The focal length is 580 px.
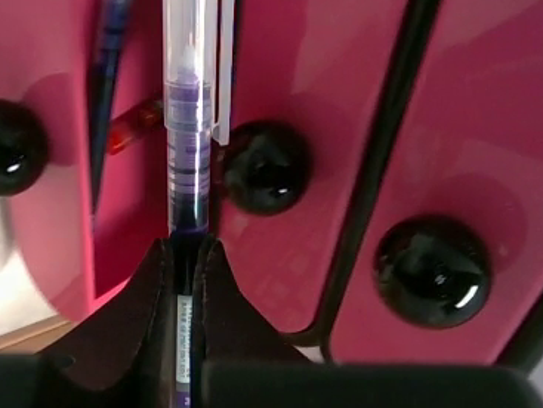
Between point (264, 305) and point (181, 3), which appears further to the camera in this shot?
point (264, 305)

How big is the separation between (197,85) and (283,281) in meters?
0.117

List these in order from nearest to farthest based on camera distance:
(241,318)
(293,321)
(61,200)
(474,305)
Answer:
(241,318), (474,305), (61,200), (293,321)

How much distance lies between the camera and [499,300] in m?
0.163

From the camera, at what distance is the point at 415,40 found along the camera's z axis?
14.3 centimetres

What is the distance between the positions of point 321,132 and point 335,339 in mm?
84

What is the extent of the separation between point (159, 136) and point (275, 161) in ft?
0.311

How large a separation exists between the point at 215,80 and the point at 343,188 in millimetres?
69

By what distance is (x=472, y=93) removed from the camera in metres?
0.140

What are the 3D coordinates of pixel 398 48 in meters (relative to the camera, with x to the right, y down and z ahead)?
(0.031, -0.039, 0.147)

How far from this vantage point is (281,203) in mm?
178

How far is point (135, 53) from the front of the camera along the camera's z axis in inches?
8.65

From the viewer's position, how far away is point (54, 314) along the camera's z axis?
0.288 m

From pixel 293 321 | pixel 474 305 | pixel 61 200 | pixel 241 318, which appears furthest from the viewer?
pixel 293 321

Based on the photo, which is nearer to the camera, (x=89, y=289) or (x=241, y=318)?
(x=241, y=318)

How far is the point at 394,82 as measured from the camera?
0.499ft

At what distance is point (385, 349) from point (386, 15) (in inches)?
4.41

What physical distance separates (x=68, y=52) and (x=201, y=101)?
0.152 feet

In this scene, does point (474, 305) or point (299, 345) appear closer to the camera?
point (474, 305)

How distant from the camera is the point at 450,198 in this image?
0.157 metres

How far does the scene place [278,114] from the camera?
0.593 feet

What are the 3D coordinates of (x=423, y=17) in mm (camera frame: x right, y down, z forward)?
(36, -44, 139)

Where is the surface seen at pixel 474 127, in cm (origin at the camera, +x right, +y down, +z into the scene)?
(4.8, -1.8, 14.3)
